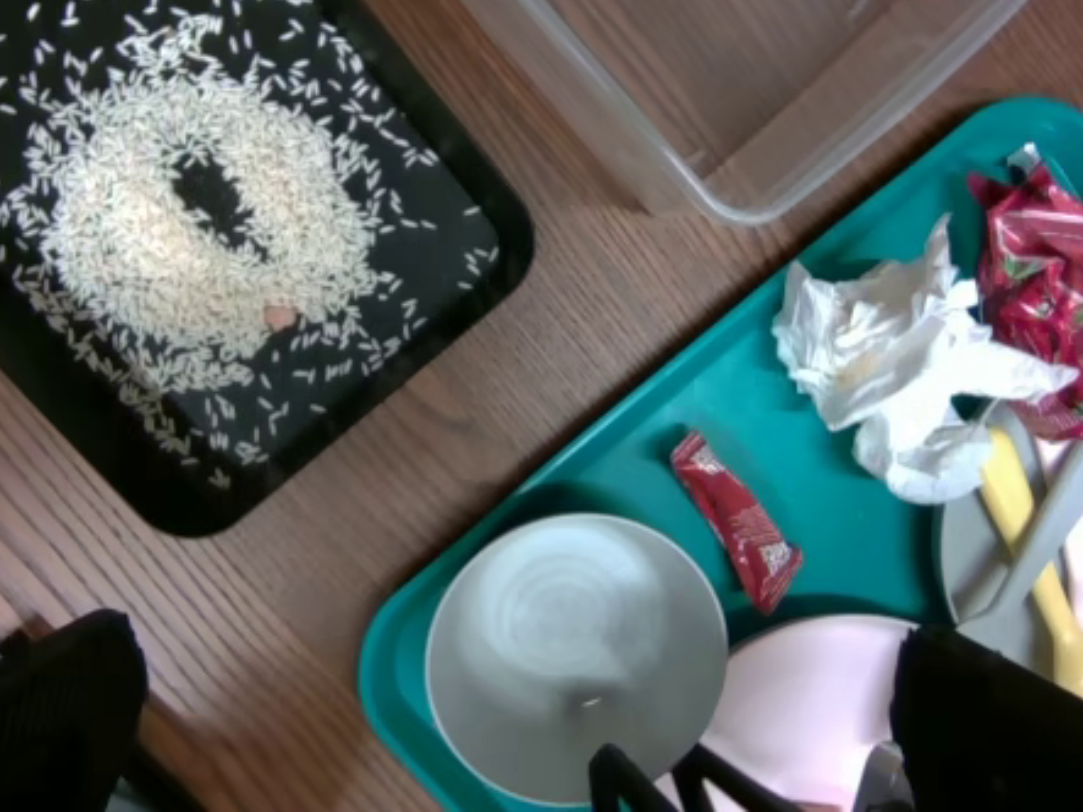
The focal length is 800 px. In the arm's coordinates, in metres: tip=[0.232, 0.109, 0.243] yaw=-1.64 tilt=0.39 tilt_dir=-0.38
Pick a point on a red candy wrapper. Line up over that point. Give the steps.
Red candy wrapper: pixel (766, 558)
Going straight down, the gripper lands at: (446, 401)
Gap right in the picture ~ 0.139 m
Gap up in the picture ~ -0.069 m
Picture right, in the arm's axes = (cos(yaw), sin(yaw)) = (cos(-1.64), sin(-1.64)) = (-0.069, -0.998)
Picture up, in the arm's axes = (-sin(yaw), cos(yaw)) = (0.998, -0.069)
Move = gap right * picture right + gap up * picture up = 0.139 * (-0.069, -0.998) + (-0.069) * (0.998, -0.069) = (-0.078, -0.134) m
New position = tip + move = (0.232, 0.109) + (-0.078, -0.134) = (0.154, -0.025) m
Distance to move = sqrt((-0.078)**2 + (-0.134)**2) = 0.155 m
Already lined up (within 0.02 m)? 0.155 >= 0.02, so no
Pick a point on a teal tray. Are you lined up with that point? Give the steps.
Teal tray: pixel (722, 392)
Going straight down, the gripper lands at: (446, 401)
Gap right in the picture ~ 0.123 m
Gap up in the picture ~ 0.004 m
Picture right, in the arm's axes = (cos(yaw), sin(yaw)) = (cos(-1.64), sin(-1.64)) = (-0.069, -0.998)
Picture up, in the arm's axes = (-sin(yaw), cos(yaw)) = (0.998, -0.069)
Move = gap right * picture right + gap up * picture up = 0.123 * (-0.069, -0.998) + 0.004 * (0.998, -0.069) = (-0.004, -0.123) m
New position = tip + move = (0.232, 0.109) + (-0.004, -0.123) = (0.228, -0.014) m
Distance to move = sqrt((-0.004)**2 + (-0.123)**2) = 0.123 m
Lined up (within 0.02 m)? 0.123 >= 0.02, so no
